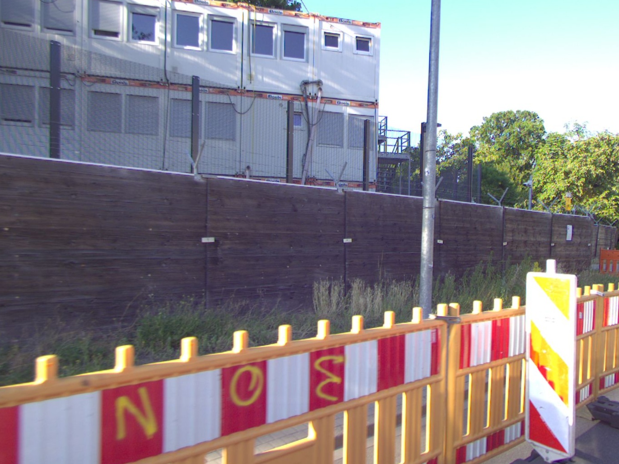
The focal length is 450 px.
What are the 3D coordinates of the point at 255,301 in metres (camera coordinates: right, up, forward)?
(-0.77, -0.98, 6.57)

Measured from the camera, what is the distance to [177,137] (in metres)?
15.1

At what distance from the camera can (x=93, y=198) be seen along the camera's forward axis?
5417mm

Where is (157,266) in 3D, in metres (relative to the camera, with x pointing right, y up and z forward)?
(-1.91, -0.42, 5.82)

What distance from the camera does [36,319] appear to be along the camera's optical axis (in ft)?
16.6

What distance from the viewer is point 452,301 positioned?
8194 millimetres

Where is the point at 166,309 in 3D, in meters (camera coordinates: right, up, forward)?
(-1.79, -0.94, 5.83)

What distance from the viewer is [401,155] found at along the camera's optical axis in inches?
760

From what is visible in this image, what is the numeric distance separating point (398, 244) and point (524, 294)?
2774 mm

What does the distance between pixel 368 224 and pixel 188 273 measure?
3281 millimetres

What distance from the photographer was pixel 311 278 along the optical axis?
23.7 feet

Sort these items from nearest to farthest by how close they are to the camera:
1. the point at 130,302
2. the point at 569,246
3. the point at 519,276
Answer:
the point at 130,302 < the point at 519,276 < the point at 569,246

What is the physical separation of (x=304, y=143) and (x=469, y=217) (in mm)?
7642

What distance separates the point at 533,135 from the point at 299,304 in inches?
3157

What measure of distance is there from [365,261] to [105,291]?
13.6 feet

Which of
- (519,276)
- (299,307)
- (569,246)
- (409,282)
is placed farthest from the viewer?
(569,246)

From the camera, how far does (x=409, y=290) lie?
26.8 ft

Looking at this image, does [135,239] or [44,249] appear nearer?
[44,249]

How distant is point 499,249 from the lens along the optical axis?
10.3m

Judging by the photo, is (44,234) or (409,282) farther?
(409,282)

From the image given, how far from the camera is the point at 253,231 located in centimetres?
662

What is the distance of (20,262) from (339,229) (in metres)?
4.43

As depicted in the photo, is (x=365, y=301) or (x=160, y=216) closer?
(x=160, y=216)
